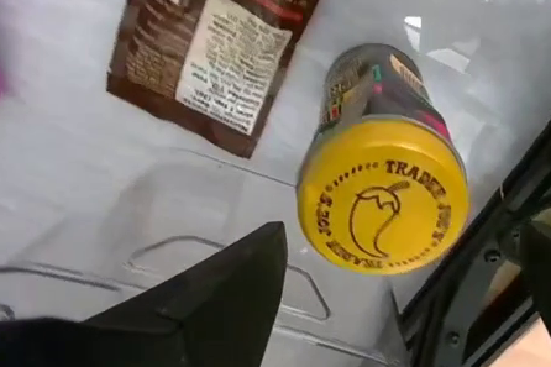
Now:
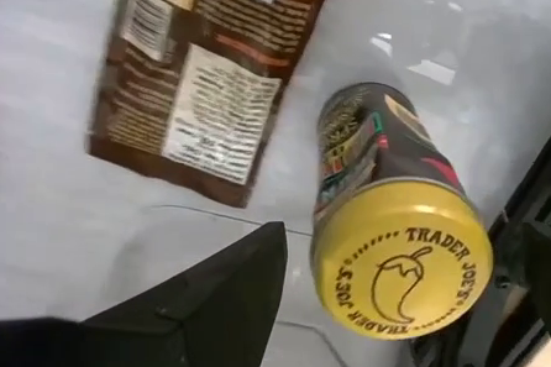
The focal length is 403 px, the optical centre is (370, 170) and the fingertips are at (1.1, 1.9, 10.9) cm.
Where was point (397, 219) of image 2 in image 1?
[378, 151]
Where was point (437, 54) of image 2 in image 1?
[456, 41]
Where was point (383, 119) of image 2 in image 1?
[382, 71]
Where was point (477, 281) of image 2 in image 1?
[452, 223]
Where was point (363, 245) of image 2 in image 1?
[344, 173]
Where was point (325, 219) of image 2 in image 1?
[313, 149]
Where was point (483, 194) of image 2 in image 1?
[483, 170]
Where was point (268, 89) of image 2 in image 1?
[279, 41]
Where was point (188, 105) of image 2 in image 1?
[202, 50]
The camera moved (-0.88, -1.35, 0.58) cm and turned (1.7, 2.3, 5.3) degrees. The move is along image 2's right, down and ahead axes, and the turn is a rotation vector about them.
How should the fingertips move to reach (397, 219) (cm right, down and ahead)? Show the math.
In image 1: (378, 151)
Lens distortion: small
Corrected for the turn = (378, 151) rotated by (-1.7, -2.3, -5.3) degrees = (361, 163)
Parallax in y = 163 - 219 = -56 px
Pixels from centre = 163 - 170 = -7 px
Depth = (focal length × move down - pixels from centre × move ahead) / parallax = (403 × (-1.35) - (-7) × 0.58) / (-56) = (-544.05 - (-4.06)) / (-56) = -539.99 / (-56) = 9.6 cm
Right of the camera = (x - centre x) × depth / focal length = (397 - 370) × 9.6 / 403 = 0.6 cm
Down from the camera = (y - centre y) × depth / focal length = (219 - 170) × 9.6 / 403 = 1.2 cm
From the fingertips = (right, down, depth) - fingertips = (0.6, 1.2, 9.6) - (1.1, 1.9, 10.9) = (-0.5, -0.7, -1.3) cm
Between the fingers? maybe
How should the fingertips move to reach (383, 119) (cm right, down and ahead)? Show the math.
In image 1: (382, 71)
Lens distortion: small
Corrected for the turn = (382, 71) rotated by (-1.7, -2.3, -5.3) degrees = (357, 84)
Parallax in y = 84 - 119 = -35 px
Pixels from centre = 84 - 170 = -86 px
Depth = (focal length × move down - pixels from centre × move ahead) / parallax = (403 × (-1.35) - (-86) × 0.58) / (-35) = (-544.05 - (-49.88)) / (-35) = -494.17 / (-35) = 14.1 cm
Right of the camera = (x - centre x) × depth / focal length = (383 - 370) × 14.1 / 403 = 0.5 cm
Down from the camera = (y - centre y) × depth / focal length = (119 - 170) × 14.1 / 403 = -1.8 cm
From the fingertips = (right, down, depth) - fingertips = (0.5, -1.8, 14.1) - (1.1, 1.9, 10.9) = (-0.6, -3.7, 3.2) cm
Between the fingers? no
